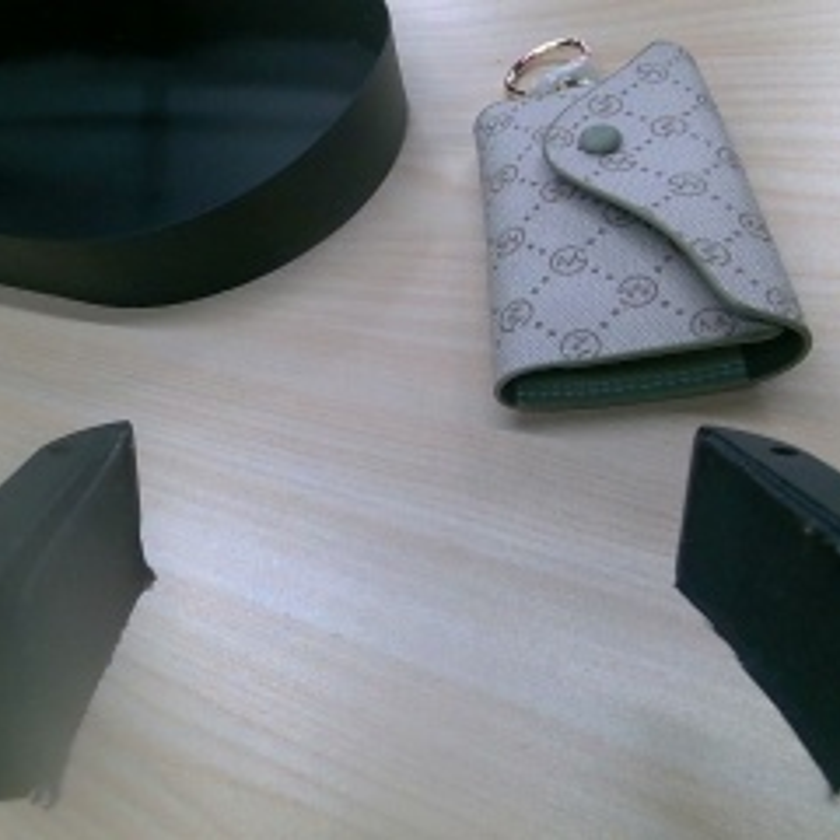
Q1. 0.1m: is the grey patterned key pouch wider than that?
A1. No

